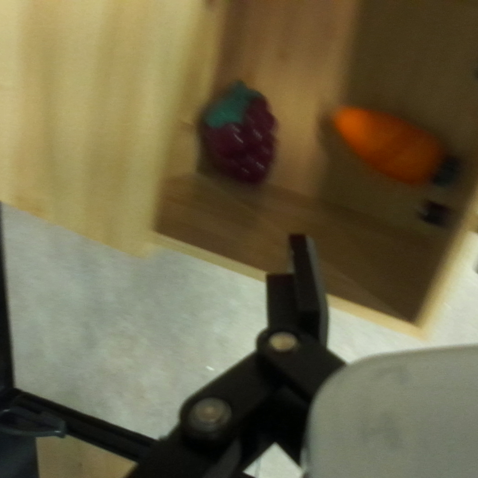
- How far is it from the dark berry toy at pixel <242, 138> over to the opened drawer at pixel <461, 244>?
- around 176 mm
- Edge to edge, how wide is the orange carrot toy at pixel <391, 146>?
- around 36 mm
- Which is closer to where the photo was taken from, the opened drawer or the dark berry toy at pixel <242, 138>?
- the opened drawer
